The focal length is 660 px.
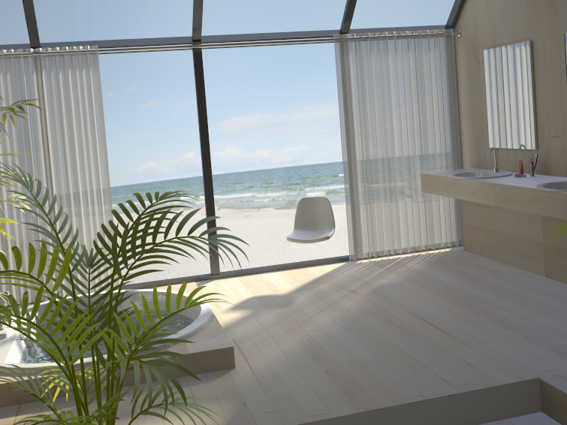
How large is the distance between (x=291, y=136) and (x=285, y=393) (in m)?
13.1

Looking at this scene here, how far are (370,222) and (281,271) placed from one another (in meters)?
0.95

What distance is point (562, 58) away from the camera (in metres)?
4.89

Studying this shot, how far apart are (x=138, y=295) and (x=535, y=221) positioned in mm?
3131

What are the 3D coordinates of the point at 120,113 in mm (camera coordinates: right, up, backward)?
(-3837, 2338, -15454)

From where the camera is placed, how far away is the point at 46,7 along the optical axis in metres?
14.6

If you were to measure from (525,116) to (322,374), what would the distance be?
2.96m

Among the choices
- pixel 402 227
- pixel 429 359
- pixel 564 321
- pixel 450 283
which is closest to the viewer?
pixel 429 359

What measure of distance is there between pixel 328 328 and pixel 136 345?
239 centimetres

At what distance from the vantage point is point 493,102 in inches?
228

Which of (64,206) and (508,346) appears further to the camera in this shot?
(64,206)

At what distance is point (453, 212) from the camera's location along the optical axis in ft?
21.1

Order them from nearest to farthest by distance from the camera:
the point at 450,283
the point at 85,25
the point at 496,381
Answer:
1. the point at 496,381
2. the point at 450,283
3. the point at 85,25

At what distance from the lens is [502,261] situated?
581 cm

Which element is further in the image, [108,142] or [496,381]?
[108,142]

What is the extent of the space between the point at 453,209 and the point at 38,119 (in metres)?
3.85

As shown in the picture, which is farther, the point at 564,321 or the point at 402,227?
the point at 402,227

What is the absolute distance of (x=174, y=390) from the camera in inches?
142

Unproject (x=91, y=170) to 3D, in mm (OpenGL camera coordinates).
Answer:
(-1594, 345, -5477)

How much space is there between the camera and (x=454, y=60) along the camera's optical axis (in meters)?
6.21

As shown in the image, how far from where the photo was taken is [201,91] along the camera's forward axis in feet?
18.9

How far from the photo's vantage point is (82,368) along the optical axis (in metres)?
2.16

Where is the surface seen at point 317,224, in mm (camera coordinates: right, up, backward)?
(294, -99, -5840)
